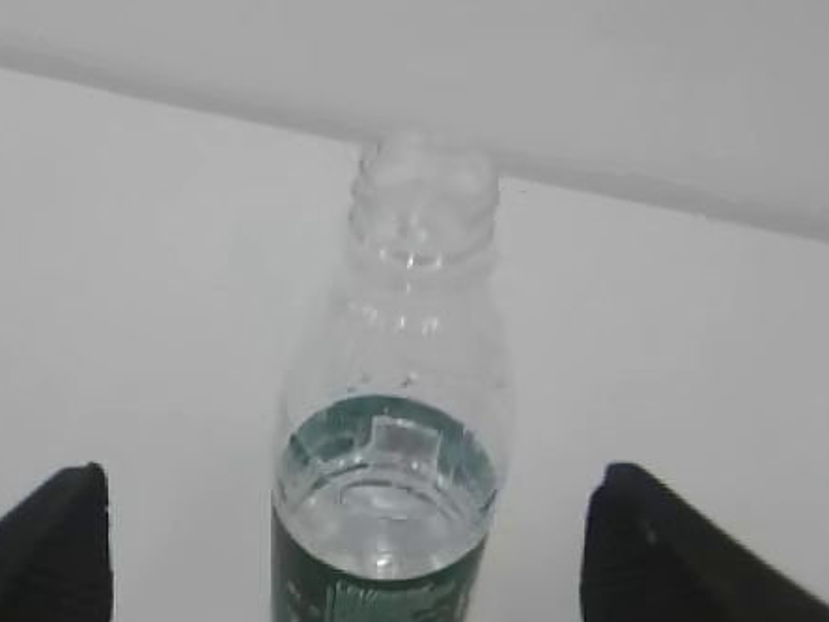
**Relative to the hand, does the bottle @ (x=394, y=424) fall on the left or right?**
right

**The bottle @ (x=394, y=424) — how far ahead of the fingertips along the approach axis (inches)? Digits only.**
3.5

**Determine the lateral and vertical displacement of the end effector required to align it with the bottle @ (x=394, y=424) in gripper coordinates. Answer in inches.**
0.6 to the right; 1.7 down

